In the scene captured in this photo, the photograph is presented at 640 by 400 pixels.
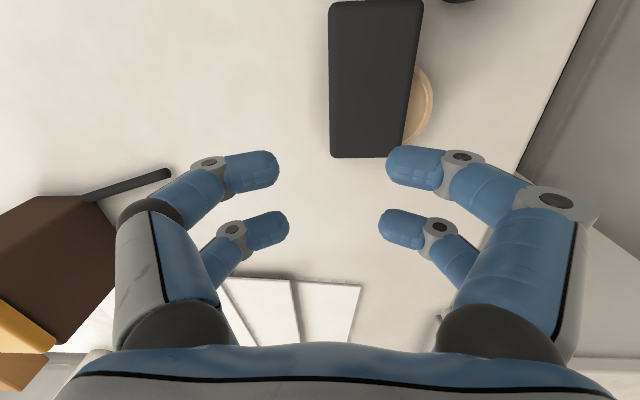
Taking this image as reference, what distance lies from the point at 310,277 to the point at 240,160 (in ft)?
1.36

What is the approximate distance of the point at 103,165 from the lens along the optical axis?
351mm

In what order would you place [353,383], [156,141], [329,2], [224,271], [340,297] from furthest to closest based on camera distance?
[340,297] → [156,141] → [329,2] → [224,271] → [353,383]

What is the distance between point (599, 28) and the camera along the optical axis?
0.77m

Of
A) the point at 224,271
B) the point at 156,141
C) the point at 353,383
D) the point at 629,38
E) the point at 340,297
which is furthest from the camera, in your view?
the point at 629,38

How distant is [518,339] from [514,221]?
36 mm

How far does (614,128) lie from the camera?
0.75 meters

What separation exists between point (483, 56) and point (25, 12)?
0.49 metres

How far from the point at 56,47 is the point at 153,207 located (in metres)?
0.36

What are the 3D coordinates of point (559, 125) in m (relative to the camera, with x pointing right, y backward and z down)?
(0.938, -0.921, -0.292)

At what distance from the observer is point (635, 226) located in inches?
27.71

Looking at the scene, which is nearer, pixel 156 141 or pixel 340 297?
pixel 156 141

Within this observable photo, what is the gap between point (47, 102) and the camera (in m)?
0.30

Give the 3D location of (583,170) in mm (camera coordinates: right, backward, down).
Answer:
(951, -848, -106)

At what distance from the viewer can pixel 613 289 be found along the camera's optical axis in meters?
0.53

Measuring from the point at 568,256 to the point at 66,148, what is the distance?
51.3 centimetres

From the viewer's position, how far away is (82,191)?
0.38 metres

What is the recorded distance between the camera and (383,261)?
1.453ft

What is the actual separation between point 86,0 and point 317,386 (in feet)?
1.29

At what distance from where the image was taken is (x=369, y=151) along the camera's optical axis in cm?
26.0

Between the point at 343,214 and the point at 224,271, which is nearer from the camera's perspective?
the point at 224,271

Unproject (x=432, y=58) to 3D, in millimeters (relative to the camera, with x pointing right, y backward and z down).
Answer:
(123, -256, -154)

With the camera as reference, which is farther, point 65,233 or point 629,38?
point 629,38
